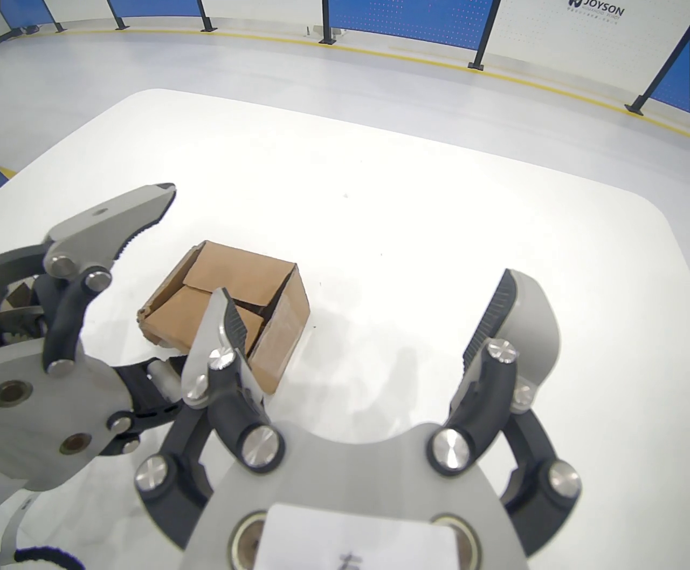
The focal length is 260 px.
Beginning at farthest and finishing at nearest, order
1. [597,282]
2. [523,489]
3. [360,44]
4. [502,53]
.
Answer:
[360,44]
[502,53]
[597,282]
[523,489]

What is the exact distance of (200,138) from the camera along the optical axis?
16.24 inches

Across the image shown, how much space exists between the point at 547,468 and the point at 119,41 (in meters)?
4.67

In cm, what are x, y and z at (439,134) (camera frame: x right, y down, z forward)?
(58.1, -93.2, 175.7)

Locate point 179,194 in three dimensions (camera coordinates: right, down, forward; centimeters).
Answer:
(-23.7, -10.4, 33.8)

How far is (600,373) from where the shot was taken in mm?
238

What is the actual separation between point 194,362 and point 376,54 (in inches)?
126.99

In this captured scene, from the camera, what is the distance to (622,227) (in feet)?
1.16

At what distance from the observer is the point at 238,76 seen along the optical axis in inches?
83.55

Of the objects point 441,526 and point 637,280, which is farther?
point 637,280

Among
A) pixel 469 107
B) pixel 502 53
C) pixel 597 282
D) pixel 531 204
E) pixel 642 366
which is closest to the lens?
pixel 642 366

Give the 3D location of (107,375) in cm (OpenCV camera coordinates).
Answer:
(-12.9, 5.4, 12.4)

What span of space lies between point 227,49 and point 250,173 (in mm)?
3125

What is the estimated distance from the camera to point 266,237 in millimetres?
305

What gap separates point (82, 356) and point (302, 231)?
23.1 centimetres

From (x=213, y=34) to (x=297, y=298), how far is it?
12.944 feet

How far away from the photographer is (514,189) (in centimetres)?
38.4

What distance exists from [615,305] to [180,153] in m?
0.62

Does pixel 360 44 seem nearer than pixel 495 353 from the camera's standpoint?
No

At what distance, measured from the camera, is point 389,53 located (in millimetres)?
2509

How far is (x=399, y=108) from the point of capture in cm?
191.9

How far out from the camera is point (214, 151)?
0.39 m

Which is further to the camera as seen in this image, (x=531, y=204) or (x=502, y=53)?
(x=502, y=53)
